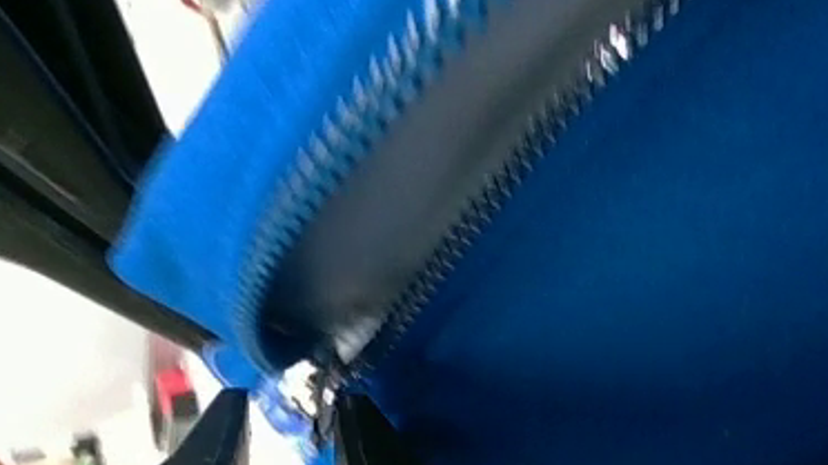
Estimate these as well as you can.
Q: Is the silver zipper teeth at pixel (619, 43) less than 0.1 meters away from the gripper tips or not? Reply YES or NO.
A: YES.
